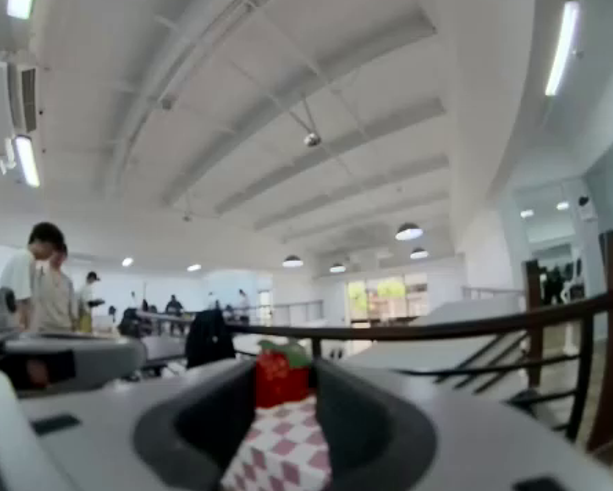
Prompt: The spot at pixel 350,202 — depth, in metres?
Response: Maybe 5.21 m.

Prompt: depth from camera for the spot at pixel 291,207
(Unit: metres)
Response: Its depth is about 5.62 m.

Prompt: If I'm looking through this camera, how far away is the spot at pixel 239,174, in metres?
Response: Its depth is about 4.02 m.

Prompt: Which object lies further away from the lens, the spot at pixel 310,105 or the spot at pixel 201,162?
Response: The spot at pixel 201,162 is deeper.

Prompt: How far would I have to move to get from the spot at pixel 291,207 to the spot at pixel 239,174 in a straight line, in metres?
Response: About 1.91 m, straight-line.

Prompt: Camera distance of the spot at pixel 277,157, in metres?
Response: Depth: 3.77 m.

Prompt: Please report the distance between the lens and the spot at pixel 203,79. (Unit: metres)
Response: About 1.91 m.

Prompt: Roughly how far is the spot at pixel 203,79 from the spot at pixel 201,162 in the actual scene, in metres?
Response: About 1.66 m.

